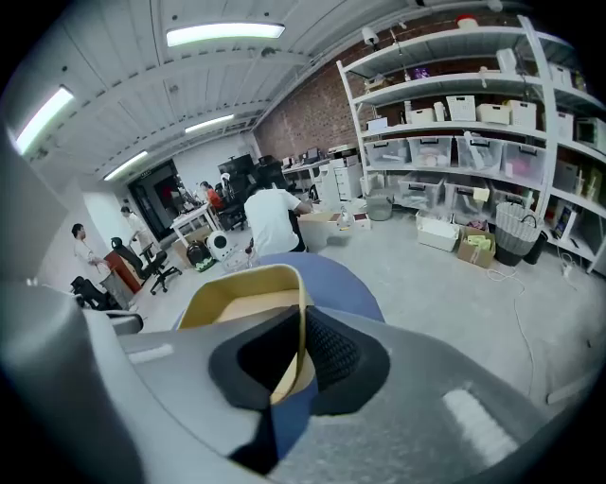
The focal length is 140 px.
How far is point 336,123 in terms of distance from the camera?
211.5 centimetres

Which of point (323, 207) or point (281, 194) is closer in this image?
point (281, 194)

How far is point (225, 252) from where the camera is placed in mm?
1869

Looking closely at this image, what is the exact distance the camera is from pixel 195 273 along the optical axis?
181.1 centimetres

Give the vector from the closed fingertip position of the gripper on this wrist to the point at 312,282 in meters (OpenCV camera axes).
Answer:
(0.030, 0.042, 0.193)

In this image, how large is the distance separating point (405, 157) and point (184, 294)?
313.2 centimetres

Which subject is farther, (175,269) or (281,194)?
(175,269)

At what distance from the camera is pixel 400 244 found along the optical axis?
1.19m

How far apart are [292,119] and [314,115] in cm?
78.0

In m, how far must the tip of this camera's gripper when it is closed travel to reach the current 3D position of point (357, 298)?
0.17

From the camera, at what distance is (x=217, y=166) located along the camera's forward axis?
412.9 cm

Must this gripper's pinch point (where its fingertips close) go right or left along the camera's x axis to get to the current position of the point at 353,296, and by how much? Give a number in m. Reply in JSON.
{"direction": "right", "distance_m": 0.099}

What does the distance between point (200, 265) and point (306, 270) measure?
2010 mm

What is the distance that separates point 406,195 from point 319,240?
104.9cm

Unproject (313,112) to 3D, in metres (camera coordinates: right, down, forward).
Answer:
(0.227, -2.495, 2.294)

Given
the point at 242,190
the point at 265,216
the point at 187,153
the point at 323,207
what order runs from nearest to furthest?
the point at 265,216, the point at 323,207, the point at 242,190, the point at 187,153

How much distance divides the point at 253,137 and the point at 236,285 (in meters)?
5.89

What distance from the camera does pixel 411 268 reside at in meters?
0.94

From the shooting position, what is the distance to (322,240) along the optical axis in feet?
4.96

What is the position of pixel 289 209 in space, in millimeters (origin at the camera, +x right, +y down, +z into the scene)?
(-110, -242, 1186)

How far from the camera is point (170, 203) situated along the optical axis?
1.83 meters

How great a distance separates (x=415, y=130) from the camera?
123.4 centimetres

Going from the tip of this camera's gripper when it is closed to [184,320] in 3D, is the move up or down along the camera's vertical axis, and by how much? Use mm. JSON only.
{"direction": "down", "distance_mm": 47}

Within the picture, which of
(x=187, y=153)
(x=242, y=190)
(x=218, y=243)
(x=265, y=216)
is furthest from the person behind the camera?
(x=187, y=153)

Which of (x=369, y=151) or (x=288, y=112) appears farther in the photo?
(x=288, y=112)

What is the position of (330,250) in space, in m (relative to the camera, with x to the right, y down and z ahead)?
(0.290, 0.121, 1.442)

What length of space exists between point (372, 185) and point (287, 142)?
270.2 cm
